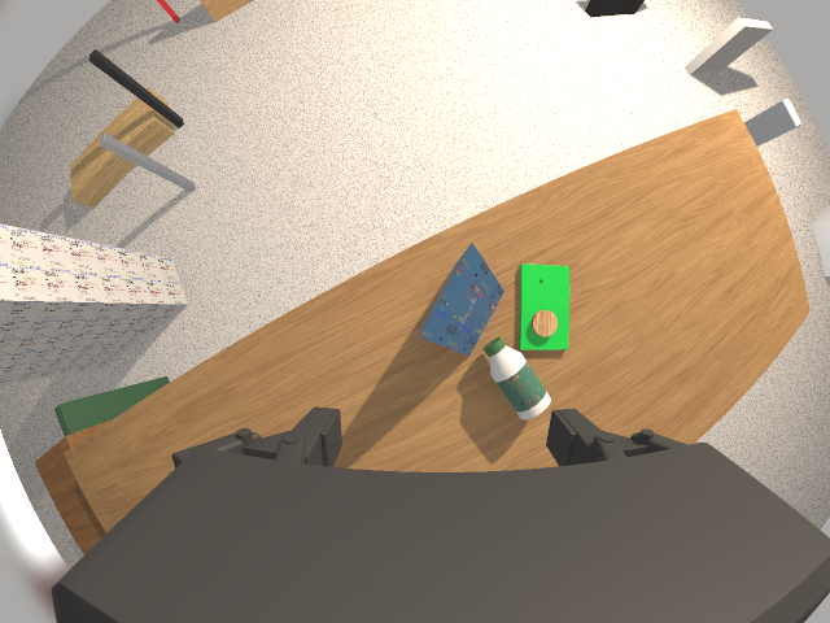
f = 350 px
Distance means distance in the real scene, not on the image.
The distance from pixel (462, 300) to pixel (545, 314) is 16.9 cm.
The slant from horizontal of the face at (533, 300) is 0 deg.
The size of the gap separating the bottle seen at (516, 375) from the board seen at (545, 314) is 0.9 cm.
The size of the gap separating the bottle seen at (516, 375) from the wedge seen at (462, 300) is 1.5 cm.
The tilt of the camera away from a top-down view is 1 deg.
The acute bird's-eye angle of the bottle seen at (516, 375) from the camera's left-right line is 55 deg.
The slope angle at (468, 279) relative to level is 63 deg.
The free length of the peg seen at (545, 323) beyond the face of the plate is 0.9 cm.
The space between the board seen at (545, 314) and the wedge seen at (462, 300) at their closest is 2.4 cm.
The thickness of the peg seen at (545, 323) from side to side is 3.9 cm.
